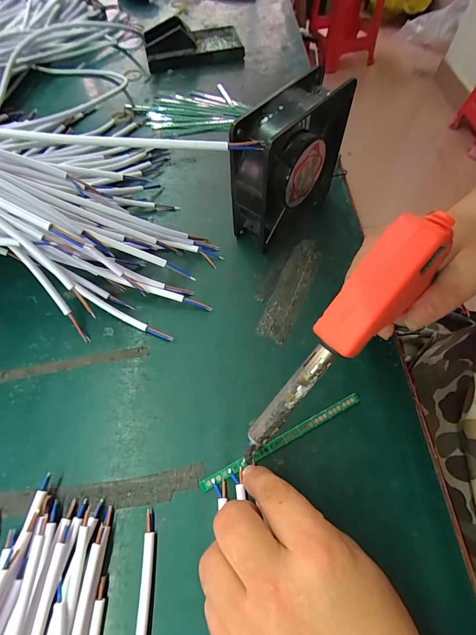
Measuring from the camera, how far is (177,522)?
21.5cm

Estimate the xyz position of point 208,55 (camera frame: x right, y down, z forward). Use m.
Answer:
(-0.048, -0.429, 0.521)

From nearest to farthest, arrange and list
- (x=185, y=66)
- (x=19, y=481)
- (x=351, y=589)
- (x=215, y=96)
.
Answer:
(x=351, y=589) < (x=19, y=481) < (x=215, y=96) < (x=185, y=66)

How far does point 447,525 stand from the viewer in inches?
8.34

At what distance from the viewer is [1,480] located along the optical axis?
0.757ft

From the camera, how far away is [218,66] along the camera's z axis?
20.25 inches

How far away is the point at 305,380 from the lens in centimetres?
19.4

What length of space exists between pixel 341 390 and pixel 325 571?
5.17 inches

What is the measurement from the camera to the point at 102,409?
254 mm

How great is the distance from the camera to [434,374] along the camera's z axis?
32.2cm

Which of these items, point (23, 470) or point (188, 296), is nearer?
point (23, 470)

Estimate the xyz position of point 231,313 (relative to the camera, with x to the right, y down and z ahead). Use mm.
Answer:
(-6, -4, 297)

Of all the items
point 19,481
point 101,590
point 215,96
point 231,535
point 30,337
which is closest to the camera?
point 231,535

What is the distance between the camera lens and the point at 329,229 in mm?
343

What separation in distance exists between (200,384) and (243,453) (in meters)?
0.06

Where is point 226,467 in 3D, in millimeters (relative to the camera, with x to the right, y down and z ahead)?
(-8, 108, 230)

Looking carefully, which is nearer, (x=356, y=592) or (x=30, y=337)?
(x=356, y=592)

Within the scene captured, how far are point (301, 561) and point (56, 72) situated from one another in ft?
2.36

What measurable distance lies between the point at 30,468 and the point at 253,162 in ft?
0.99

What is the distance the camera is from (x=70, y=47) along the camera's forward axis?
1.731 ft

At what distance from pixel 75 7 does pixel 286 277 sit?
29.50 inches

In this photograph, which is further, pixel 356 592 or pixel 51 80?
pixel 51 80

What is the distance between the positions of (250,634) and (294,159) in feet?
1.00
